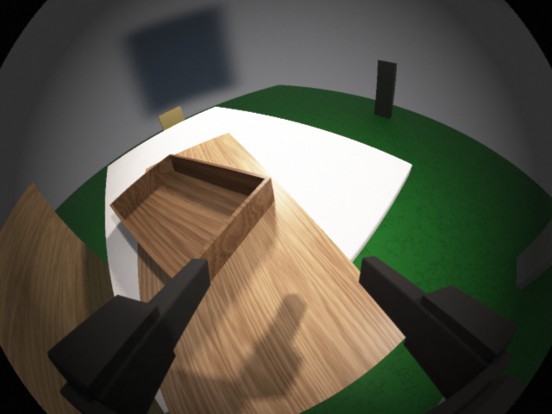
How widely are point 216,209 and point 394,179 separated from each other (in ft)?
1.00

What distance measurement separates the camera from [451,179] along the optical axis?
4.859ft

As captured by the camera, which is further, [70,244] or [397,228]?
[397,228]

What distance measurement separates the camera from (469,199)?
1253 mm

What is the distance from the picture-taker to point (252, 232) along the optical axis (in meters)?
0.25

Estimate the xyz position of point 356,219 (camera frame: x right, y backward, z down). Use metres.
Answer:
(0.109, -0.245, 0.017)

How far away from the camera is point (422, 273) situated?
934 mm

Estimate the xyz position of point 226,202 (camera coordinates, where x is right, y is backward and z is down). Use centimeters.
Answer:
(-7.8, -29.5, -0.7)

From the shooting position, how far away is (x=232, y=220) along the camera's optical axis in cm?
21.1

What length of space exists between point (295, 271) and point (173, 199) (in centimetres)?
25.4

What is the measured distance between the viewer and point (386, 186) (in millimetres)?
282

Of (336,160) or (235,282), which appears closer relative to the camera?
(235,282)

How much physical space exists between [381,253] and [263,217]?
1132 mm

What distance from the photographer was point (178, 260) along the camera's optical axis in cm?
22.6

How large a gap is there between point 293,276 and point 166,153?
50.1 cm

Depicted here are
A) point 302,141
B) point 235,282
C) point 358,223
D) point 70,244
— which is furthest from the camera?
point 70,244

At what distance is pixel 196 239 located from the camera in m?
0.25
